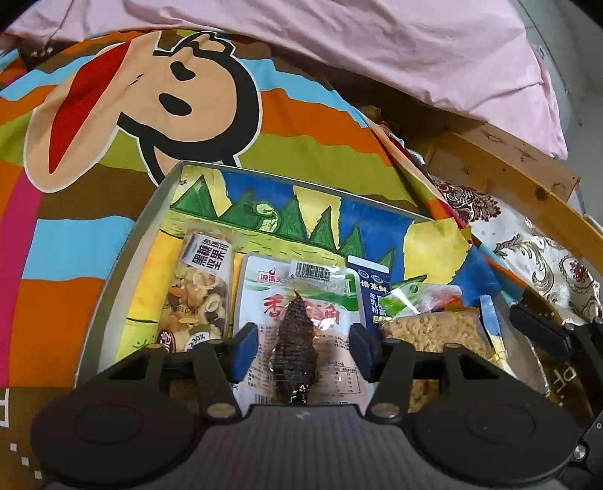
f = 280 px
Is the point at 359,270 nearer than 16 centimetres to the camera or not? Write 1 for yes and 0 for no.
0
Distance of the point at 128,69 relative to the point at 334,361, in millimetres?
Around 401 millimetres, point to point.
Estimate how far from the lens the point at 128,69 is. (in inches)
9.4 inches.
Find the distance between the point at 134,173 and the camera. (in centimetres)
Maybe 22.3 centimetres.
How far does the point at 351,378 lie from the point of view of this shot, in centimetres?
16.5 centimetres, roughly.
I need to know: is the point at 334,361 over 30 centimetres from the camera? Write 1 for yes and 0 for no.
0
